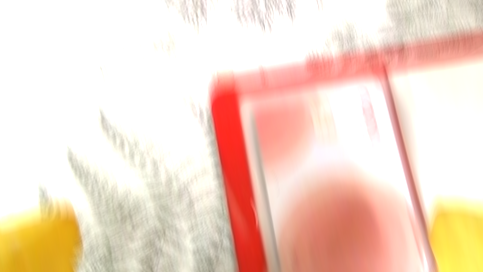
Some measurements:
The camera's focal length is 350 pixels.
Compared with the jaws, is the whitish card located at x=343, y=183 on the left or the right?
Right.
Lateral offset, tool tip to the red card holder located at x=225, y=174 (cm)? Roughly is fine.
1 cm to the left.
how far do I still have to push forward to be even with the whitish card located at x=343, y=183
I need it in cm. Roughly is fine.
4 cm.
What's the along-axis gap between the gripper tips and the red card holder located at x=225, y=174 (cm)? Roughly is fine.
4 cm.
